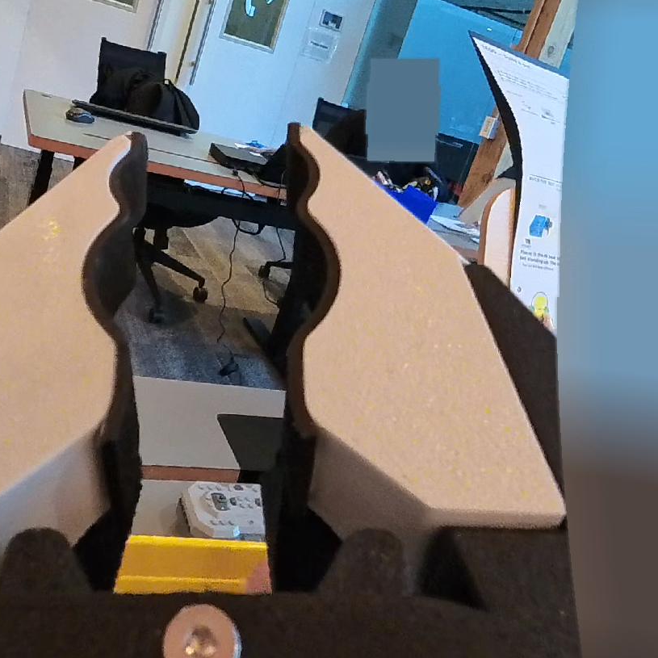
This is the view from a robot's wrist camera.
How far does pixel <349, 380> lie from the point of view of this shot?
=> Approximately 0.08 m.
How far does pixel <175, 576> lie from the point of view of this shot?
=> Approximately 0.46 m.
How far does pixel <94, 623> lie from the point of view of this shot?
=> Approximately 0.06 m.
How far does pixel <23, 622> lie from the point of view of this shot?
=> Approximately 0.05 m.
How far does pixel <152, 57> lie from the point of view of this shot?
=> Approximately 2.58 m.
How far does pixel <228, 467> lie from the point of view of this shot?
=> Approximately 0.69 m.
